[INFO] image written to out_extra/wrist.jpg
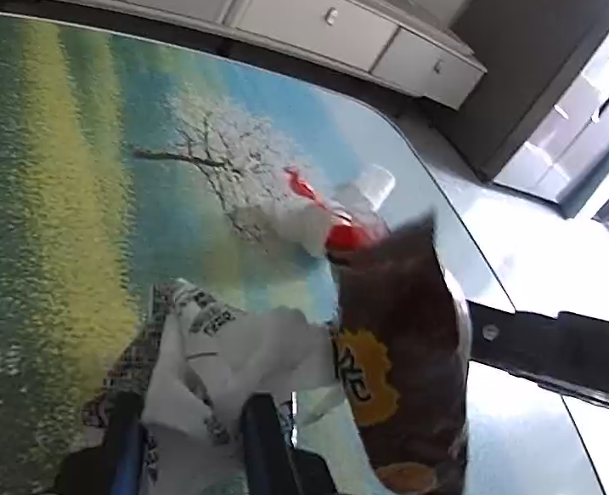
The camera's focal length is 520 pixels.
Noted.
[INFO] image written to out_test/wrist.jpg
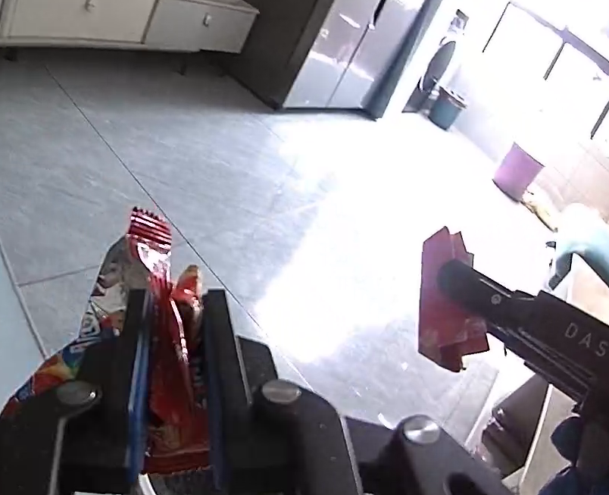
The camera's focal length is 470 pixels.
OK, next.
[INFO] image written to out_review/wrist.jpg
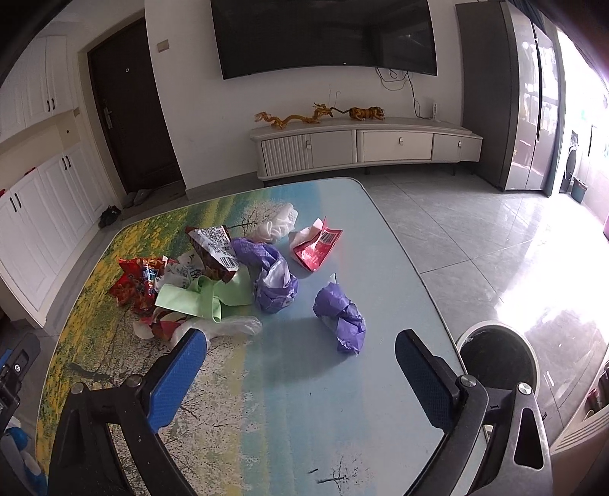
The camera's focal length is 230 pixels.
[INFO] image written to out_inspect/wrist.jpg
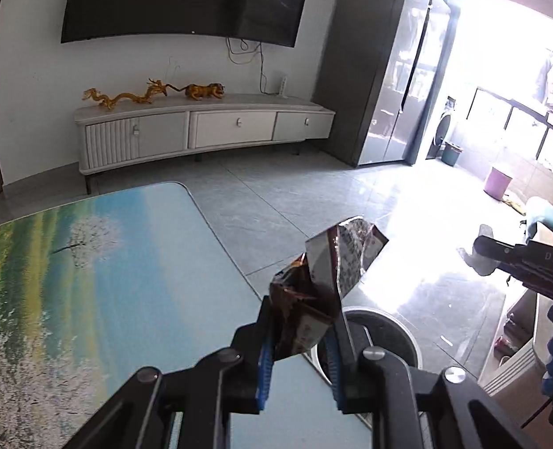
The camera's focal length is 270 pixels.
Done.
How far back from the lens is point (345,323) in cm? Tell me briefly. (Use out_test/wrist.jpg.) Roughly 126.3 centimeters from the viewpoint.
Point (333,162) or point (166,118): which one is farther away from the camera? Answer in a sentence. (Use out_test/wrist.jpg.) That would be point (333,162).
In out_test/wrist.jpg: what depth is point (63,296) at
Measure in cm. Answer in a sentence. It's about 84.4 centimeters away.
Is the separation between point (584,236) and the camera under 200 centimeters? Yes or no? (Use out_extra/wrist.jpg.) no
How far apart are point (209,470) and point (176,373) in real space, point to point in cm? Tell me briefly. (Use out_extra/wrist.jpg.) Roughly 2.4 centimeters.
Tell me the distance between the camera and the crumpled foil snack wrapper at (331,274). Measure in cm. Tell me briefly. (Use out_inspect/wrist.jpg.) 8.8 centimeters or so.
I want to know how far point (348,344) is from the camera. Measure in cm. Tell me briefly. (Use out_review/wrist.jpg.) 18.0 centimeters, roughly.
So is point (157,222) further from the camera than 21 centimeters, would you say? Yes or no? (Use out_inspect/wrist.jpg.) yes
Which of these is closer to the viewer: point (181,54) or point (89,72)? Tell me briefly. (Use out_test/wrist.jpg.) Should be point (89,72).
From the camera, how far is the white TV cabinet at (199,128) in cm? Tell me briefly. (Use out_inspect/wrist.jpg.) Looks like 146.0 centimeters.
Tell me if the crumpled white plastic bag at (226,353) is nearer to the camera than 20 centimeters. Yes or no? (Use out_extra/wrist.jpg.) yes
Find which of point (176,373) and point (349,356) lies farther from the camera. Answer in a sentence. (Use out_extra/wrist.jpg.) That's point (349,356).
